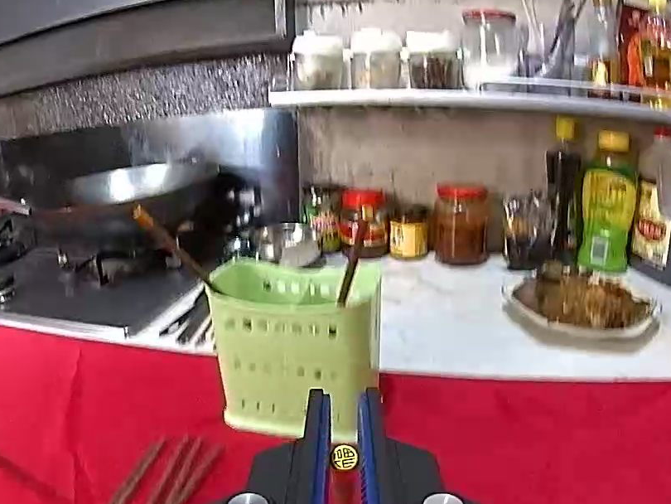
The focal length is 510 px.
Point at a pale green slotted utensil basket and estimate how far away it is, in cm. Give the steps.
Position in the image: (286, 340)
Edges: (215, 346), (377, 353)
Apparent size = √((377 - 215)² + (353 - 346)²) = 162 px
True size ≈ 13.8 cm
Depth = focal length · true size / apparent size = 510 · 13.8 / 162 = 43.4 cm
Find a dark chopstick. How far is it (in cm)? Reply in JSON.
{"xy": [10, 467], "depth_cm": 37.4}
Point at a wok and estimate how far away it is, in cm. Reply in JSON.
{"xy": [93, 216], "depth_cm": 66.3}
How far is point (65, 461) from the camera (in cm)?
39.2
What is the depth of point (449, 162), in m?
0.87
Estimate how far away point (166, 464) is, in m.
0.40
